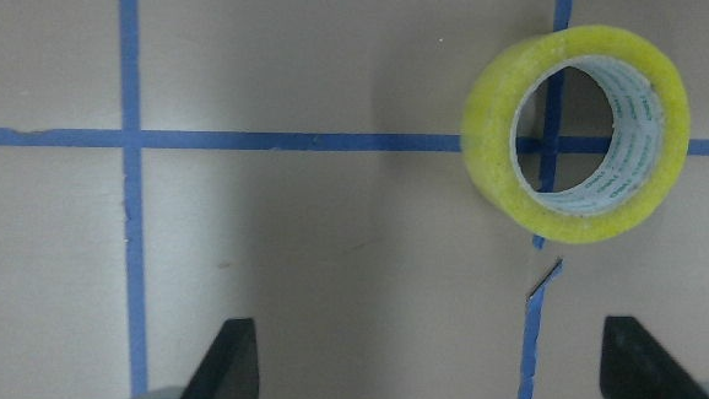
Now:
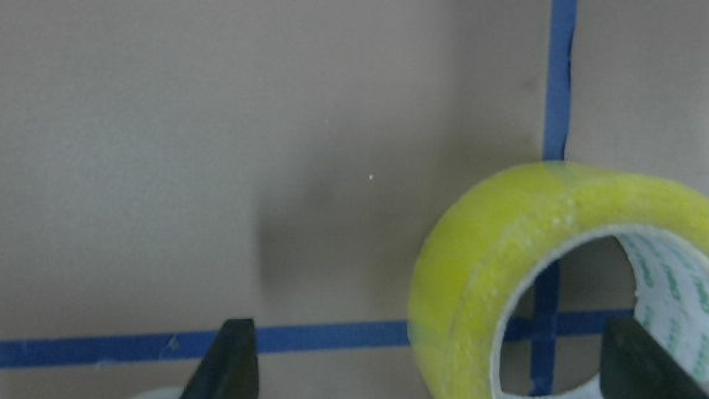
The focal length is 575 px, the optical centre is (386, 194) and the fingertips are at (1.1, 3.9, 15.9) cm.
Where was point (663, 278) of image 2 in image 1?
[627, 107]
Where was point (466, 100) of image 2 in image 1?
out of view
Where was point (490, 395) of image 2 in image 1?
[509, 155]
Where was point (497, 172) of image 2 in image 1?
[521, 39]
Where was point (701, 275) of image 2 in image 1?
[644, 93]
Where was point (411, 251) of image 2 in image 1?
[464, 91]
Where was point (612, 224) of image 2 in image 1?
[587, 54]
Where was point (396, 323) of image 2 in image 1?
[453, 136]
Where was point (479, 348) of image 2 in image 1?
[503, 124]
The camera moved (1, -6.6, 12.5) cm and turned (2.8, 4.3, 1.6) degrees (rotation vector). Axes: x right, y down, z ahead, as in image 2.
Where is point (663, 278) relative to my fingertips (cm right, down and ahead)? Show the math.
Match in image 1: (627, 107)
Lens distortion: small
Without the rotation = (627, 107) rotated by (-2.8, -4.3, -1.6) degrees = (574, 132)
Parallax in y = 132 - 278 = -146 px
Pixels from centre = 132 - 194 = -62 px
Depth = (focal length * move down - pixels from centre * move ahead) / parallax = (575 * (-6.6) - (-62) * 12.5) / (-146) = (-3795 - (-775)) / (-146) = -3020 / (-146) = 20.7 cm
Right of the camera = (x - centre x) * depth / focal length = (663 - 386) * 20.7 / 575 = 10.0 cm
Down from the camera = (y - centre y) * depth / focal length = (278 - 194) * 20.7 / 575 = 3.0 cm
From the fingertips = (right, down, depth) - fingertips = (10.0, 3.0, 20.7) - (1.1, 3.9, 15.9) = (8.9, -0.9, 4.8) cm
Between the fingers? no
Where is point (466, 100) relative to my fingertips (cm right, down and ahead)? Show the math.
Match in image 1: out of view, so can't triangulate
Depth: about 20.6 cm
Right of the camera = (x - centre x) * depth / focal length = (466 - 386) * 20.6 / 575 = 2.9 cm
Down from the camera = (y - centre y) * depth / focal length = (100 - 194) * 20.6 / 575 = -3.4 cm
From the fingertips = (right, down, depth) - fingertips = (2.9, -3.4, 20.6) - (1.1, 3.9, 15.9) = (1.8, -7.3, 4.7) cm
Between the fingers? no
